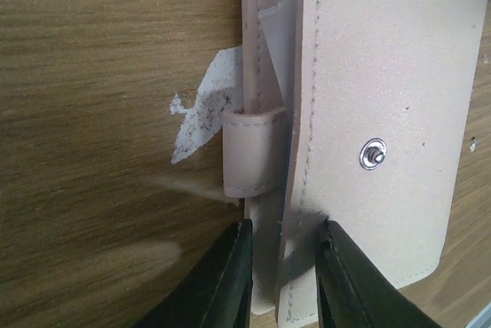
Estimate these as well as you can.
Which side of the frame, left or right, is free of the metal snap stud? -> left
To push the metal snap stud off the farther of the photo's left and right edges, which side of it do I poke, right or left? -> right
